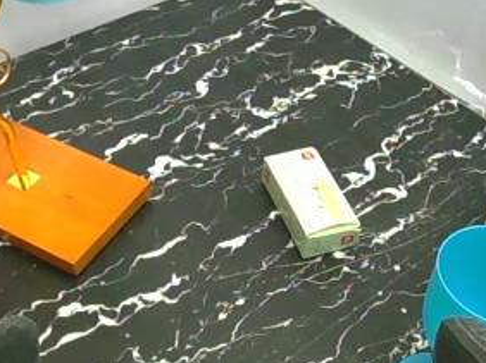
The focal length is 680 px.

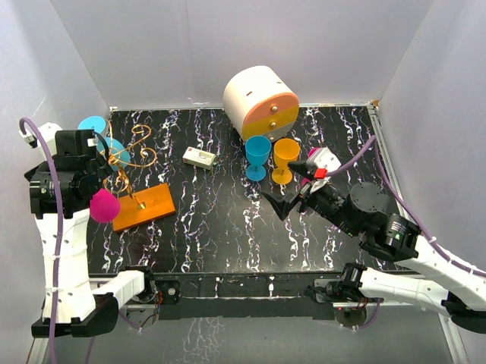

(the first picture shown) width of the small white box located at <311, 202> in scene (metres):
0.059
